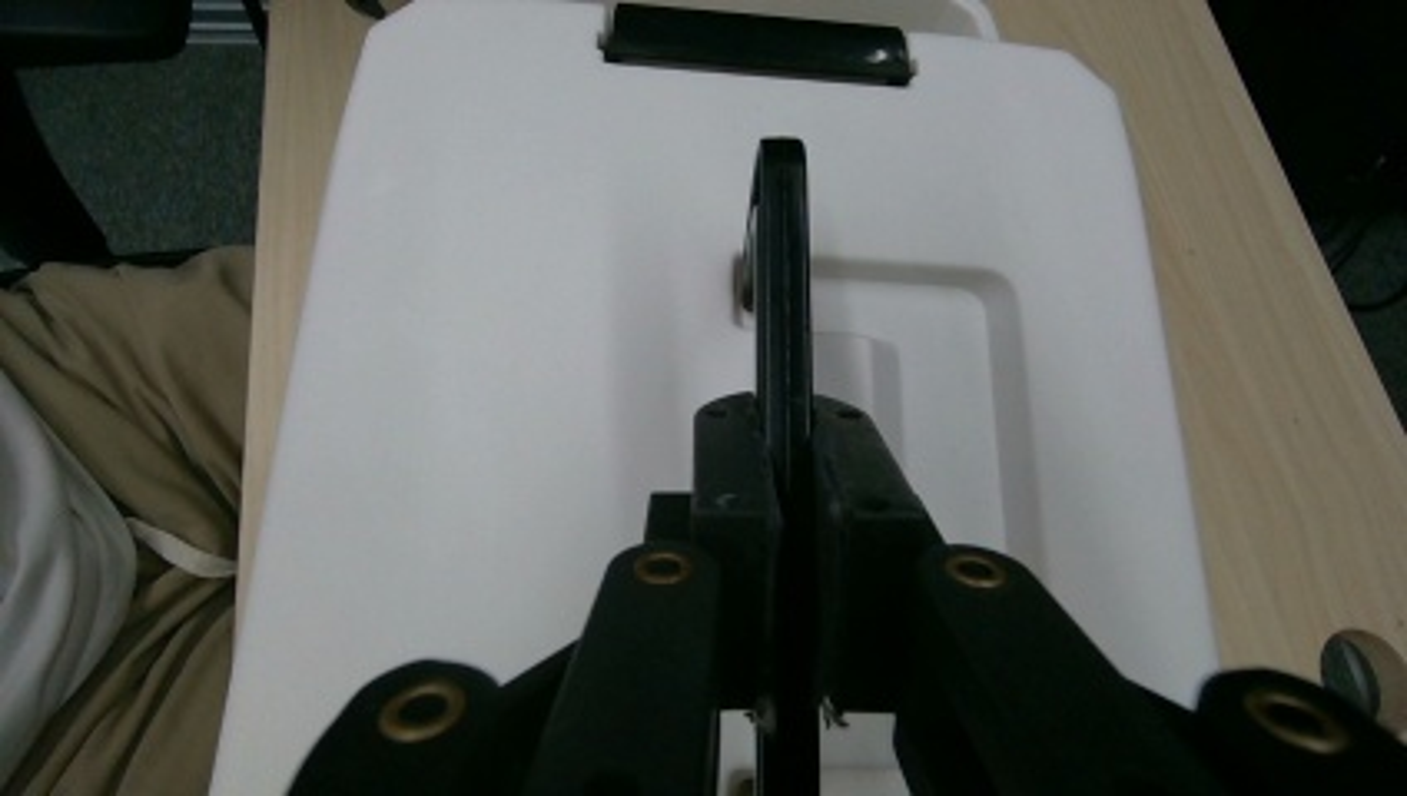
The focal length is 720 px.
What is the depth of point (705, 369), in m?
0.128
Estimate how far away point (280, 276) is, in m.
0.355
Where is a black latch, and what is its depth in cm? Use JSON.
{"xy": [754, 41], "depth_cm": 15.1}
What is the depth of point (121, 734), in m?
0.352
